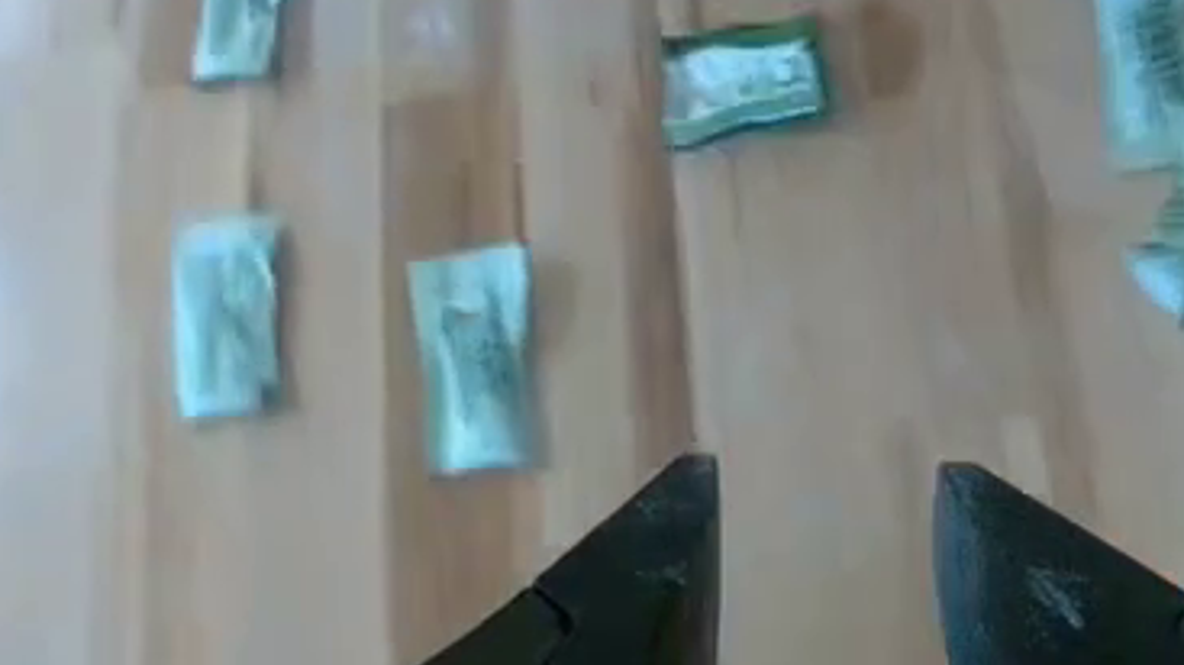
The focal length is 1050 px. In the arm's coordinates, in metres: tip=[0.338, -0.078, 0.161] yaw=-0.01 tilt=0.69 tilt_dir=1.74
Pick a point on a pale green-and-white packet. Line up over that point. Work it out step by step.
Pale green-and-white packet: pixel (227, 282)
Where the gripper would land: (886, 615)
Offset right in the picture: about -0.186 m
Offset up in the picture: about 0.095 m
Picture right, in the arm's axes = (cos(yaw), sin(yaw)) = (cos(-0.01), sin(-0.01)) = (1.000, -0.010)
Picture up, in the arm's axes = (-sin(yaw), cos(yaw)) = (0.010, 1.000)
Move = offset right * picture right + offset up * picture up = -0.186 * (1.000, -0.010) + 0.095 * (0.010, 1.000) = (-0.185, 0.097) m
Goal = tip + move = (0.338, -0.078) + (-0.185, 0.097) = (0.153, 0.019) m
Distance to move = sqrt((-0.185)^2 + 0.097^2) = 0.209 m
Lined up already (within 0.02 m)? 0.209 >= 0.02, so no
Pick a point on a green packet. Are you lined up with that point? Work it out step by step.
Green packet: pixel (743, 72)
Where the gripper would land: (886, 615)
Offset right in the picture: about -0.032 m
Offset up in the picture: about 0.147 m
Picture right, in the arm's axes = (cos(yaw), sin(yaw)) = (cos(-0.01), sin(-0.01)) = (1.000, -0.010)
Picture up, in the arm's axes = (-sin(yaw), cos(yaw)) = (0.010, 1.000)
Move = offset right * picture right + offset up * picture up = -0.032 * (1.000, -0.010) + 0.147 * (0.010, 1.000) = (-0.031, 0.147) m
Goal = tip + move = (0.338, -0.078) + (-0.031, 0.147) = (0.307, 0.069) m
Distance to move = sqrt((-0.031)^2 + 0.147^2) = 0.150 m
Lined up (within 0.02 m)? 0.150 >= 0.02, so no
